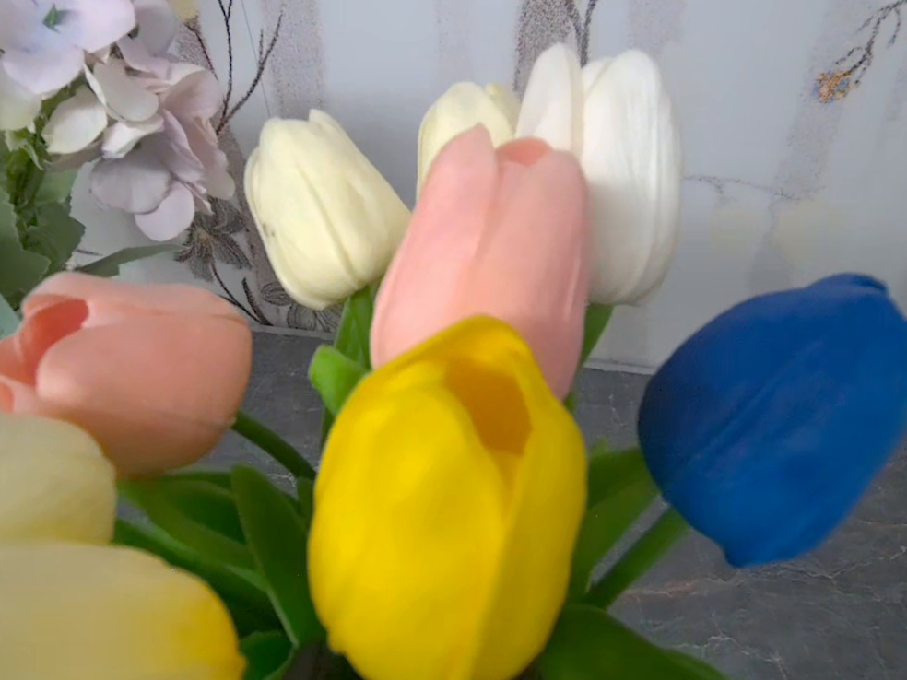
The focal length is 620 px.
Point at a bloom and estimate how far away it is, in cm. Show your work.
Location: (333, 218)
Edges: (263, 243), (371, 164)
Size in the image = sqrt((371 - 263)^2 + (243 - 164)^2) = 134 px
Real size: about 2.8 cm
Depth = focal length * real size / size in the image = 620 * 2.8 / 134 = 13.0 cm
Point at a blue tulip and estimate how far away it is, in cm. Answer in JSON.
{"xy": [782, 406], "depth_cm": 8.9}
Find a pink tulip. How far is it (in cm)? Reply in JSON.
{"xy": [492, 257], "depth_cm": 9.0}
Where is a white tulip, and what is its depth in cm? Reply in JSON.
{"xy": [597, 111], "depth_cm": 11.1}
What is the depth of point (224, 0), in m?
0.446
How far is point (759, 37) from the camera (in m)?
0.370
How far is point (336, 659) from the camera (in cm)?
8.8
